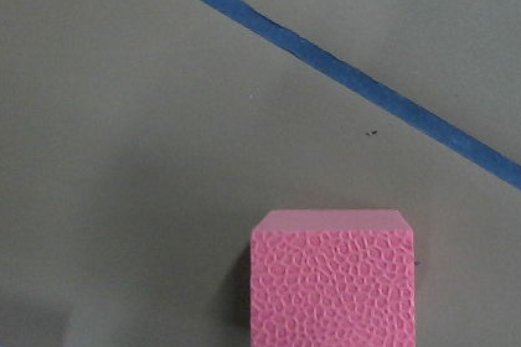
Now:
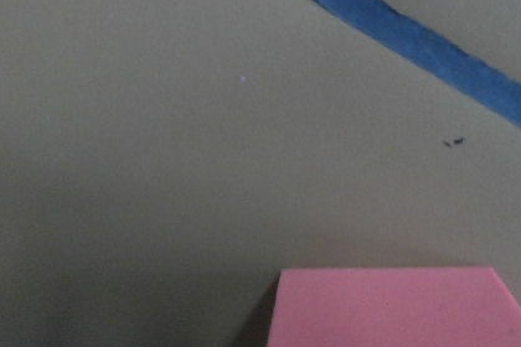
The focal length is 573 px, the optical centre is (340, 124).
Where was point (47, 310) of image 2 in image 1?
[130, 235]
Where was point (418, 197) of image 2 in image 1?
[352, 166]
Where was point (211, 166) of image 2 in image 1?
[232, 147]
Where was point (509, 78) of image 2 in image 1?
[402, 96]
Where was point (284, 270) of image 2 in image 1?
[273, 210]
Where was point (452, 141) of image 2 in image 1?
[370, 132]
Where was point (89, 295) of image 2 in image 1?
[156, 226]
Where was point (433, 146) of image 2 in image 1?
[360, 135]
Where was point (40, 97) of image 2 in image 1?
[137, 106]
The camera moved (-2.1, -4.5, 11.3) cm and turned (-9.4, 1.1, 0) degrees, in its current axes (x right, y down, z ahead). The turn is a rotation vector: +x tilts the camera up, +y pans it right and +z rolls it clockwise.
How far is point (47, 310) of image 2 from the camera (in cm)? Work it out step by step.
In image 1: (130, 235)
Lens distortion: small
Corrected for the turn = (130, 235) rotated by (9.4, -1.1, 0) degrees = (121, 140)
Parallax in y = 140 - 310 = -170 px
Pixels from centre = 140 - 124 = 16 px
Depth = (focal length × move down - pixels from centre × move ahead) / parallax = (573 × (-4.5) - 16 × 11.3) / (-170) = (-2578.5 - 180.8) / (-170) = -2759.3 / (-170) = 16.2 cm
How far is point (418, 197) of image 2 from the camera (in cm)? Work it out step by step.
In image 1: (352, 166)
Lens distortion: small
Corrected for the turn = (352, 166) rotated by (9.4, -1.1, 0) degrees = (341, 72)
Parallax in y = 72 - 197 = -125 px
Pixels from centre = 72 - 124 = -52 px
Depth = (focal length × move down - pixels from centre × move ahead) / parallax = (573 × (-4.5) - (-52) × 11.3) / (-125) = (-2578.5 - (-587.6)) / (-125) = -1990.9 / (-125) = 15.9 cm
